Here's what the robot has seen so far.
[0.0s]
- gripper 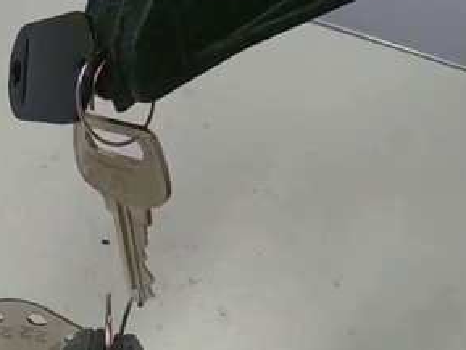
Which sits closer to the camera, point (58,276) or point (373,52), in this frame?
point (58,276)
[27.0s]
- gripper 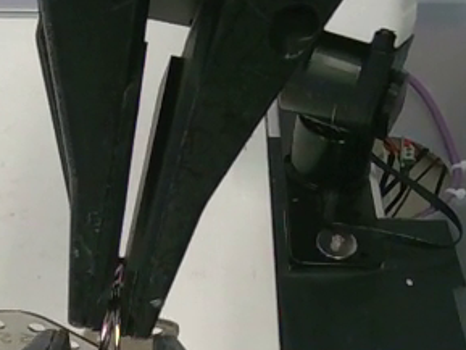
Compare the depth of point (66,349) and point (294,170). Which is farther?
point (294,170)
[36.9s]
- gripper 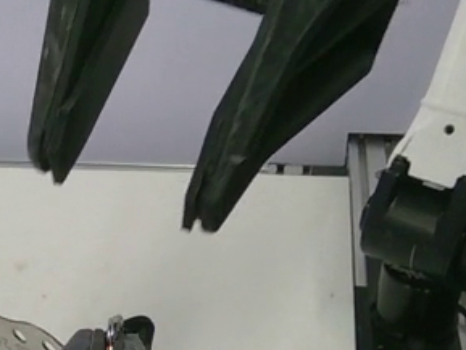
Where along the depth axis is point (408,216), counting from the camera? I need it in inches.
19.7 inches
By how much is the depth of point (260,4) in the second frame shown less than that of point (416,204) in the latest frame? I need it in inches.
15.0 inches
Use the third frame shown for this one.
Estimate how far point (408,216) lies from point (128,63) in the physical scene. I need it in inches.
17.4 inches
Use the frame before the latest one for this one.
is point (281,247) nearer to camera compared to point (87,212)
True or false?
false
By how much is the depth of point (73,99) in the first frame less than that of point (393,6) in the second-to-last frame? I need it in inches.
12.8 inches
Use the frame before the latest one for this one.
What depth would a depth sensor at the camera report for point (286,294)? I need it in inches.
20.3 inches
